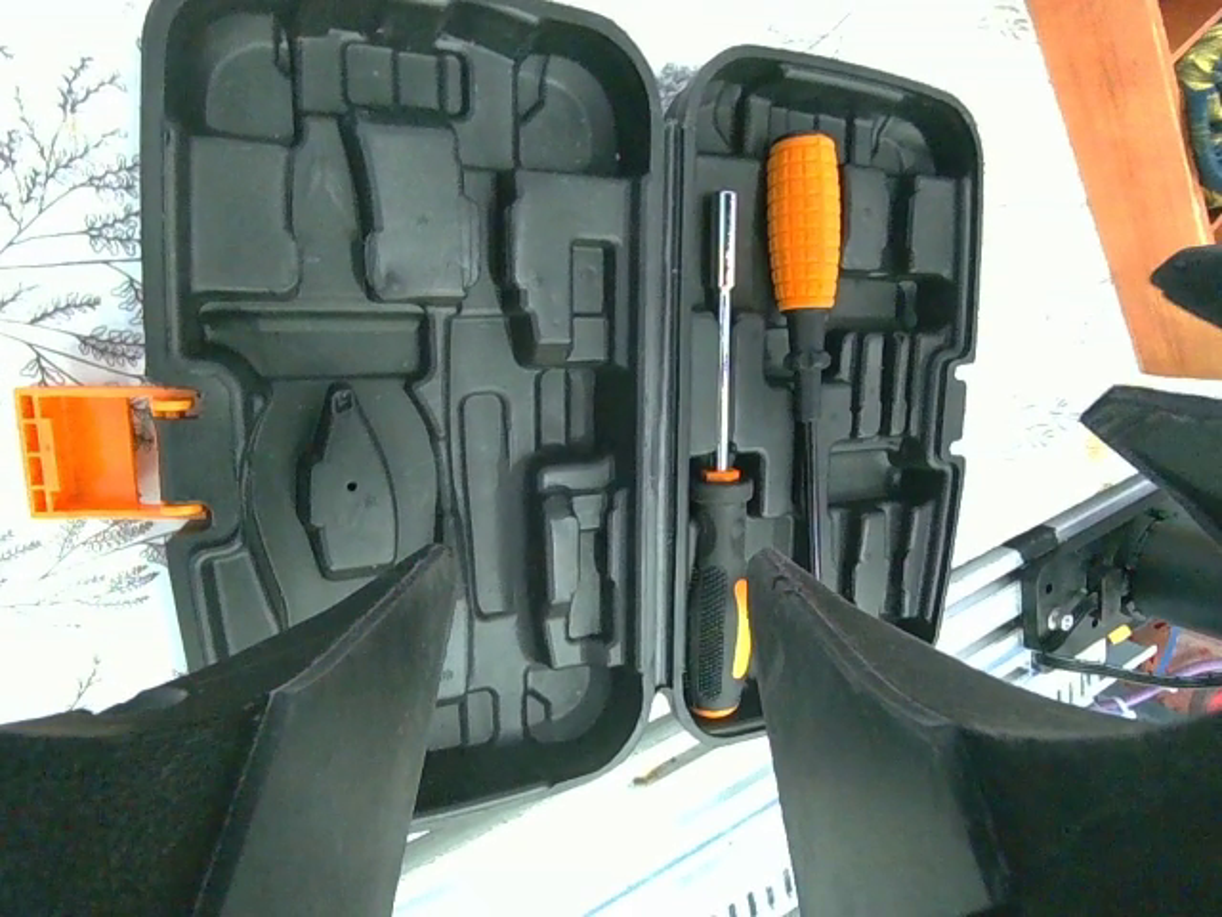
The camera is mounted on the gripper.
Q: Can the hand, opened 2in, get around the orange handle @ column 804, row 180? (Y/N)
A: Y
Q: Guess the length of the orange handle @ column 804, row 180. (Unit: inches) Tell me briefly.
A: Somewhere around 2.4in.
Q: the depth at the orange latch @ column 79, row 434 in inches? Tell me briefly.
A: 7.9in.
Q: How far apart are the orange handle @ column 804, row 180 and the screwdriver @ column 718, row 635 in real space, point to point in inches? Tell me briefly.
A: About 6.7in apart.
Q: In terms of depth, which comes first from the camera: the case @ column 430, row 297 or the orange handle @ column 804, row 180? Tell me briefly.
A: The case is closest.
